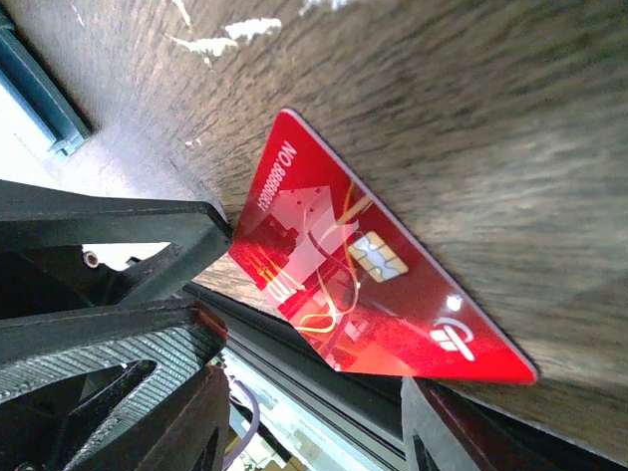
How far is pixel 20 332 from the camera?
0.250 feet

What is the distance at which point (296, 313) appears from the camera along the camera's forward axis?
0.360 ft

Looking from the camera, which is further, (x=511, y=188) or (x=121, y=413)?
(x=121, y=413)

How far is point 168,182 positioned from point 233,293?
2.47 inches

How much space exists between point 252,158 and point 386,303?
3.6 centimetres

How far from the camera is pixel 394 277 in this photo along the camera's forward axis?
6.3cm

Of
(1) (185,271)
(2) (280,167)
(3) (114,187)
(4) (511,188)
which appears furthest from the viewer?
(3) (114,187)

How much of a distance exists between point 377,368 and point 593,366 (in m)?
0.05

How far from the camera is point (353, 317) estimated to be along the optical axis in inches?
3.31

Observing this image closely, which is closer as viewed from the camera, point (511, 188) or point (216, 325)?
point (511, 188)

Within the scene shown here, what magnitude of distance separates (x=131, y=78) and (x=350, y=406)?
4.92 inches

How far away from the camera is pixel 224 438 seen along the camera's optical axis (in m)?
0.09

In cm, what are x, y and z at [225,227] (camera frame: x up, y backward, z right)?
(0.2, -11.1, -2.5)

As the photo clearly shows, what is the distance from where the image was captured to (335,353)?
10.9 cm

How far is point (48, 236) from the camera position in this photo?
0.10m

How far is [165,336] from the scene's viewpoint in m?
0.08

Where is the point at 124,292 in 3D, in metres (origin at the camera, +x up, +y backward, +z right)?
(-0.019, -0.128, -0.063)

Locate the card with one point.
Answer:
(363,287)
